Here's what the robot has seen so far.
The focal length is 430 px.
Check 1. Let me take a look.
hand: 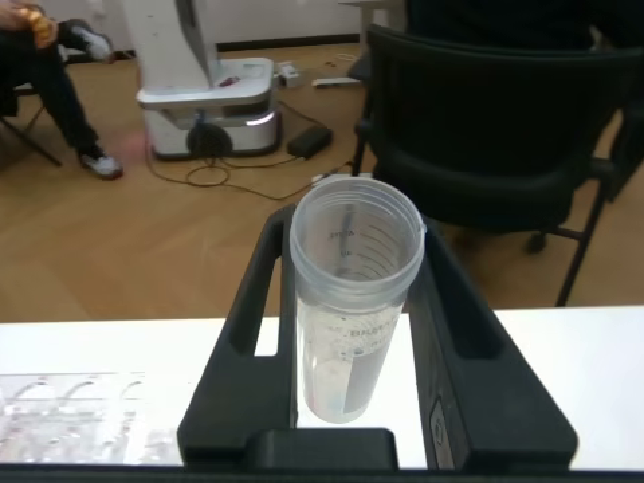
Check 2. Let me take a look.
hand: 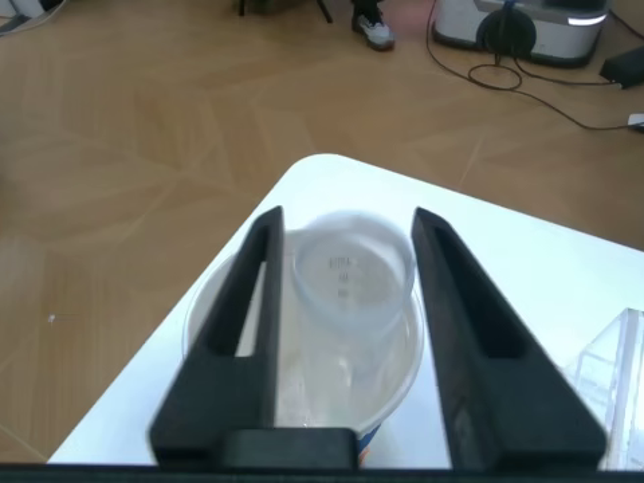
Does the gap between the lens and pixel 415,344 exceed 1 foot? no
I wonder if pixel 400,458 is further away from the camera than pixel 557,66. no
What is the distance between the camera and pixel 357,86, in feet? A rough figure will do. Approximately 5 feet.
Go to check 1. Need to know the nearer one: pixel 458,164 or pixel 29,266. Pixel 458,164 is in front.
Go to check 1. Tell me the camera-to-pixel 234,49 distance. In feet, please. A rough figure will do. I'd estimate 10 feet.
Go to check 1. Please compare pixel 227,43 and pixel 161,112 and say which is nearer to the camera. The nearer one is pixel 161,112.
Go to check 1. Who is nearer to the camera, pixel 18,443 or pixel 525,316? It's pixel 18,443.
